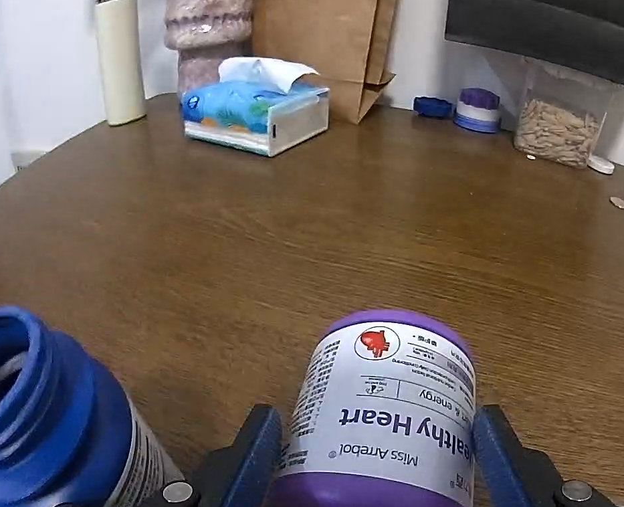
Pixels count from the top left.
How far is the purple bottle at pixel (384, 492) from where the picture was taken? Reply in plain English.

Measured from the camera, the purple bottle at pixel (384, 492) is 0.08 metres away.

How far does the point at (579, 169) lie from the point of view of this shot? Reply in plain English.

Along the camera's viewing axis, the point at (579, 169) is 0.42 metres out.

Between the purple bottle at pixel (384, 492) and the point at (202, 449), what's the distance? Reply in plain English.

In the real scene, the purple bottle at pixel (384, 492) and the point at (202, 449) are separated by 0.10 metres, point to point.

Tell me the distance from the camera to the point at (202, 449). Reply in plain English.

The camera sees the point at (202, 449) at a depth of 0.16 metres.

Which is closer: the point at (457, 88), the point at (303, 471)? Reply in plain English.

For the point at (457, 88) versus the point at (303, 471), closer to the camera is the point at (303, 471).

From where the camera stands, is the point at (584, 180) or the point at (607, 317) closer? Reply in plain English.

Comparing the point at (584, 180) and the point at (607, 317), the smaller distance from the camera belongs to the point at (607, 317).

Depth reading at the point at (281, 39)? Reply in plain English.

In camera coordinates, the point at (281, 39) has a depth of 0.51 metres.

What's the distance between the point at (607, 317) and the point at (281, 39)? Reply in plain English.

Measured in 3D, the distance from the point at (607, 317) to the point at (281, 39) is 0.51 metres.

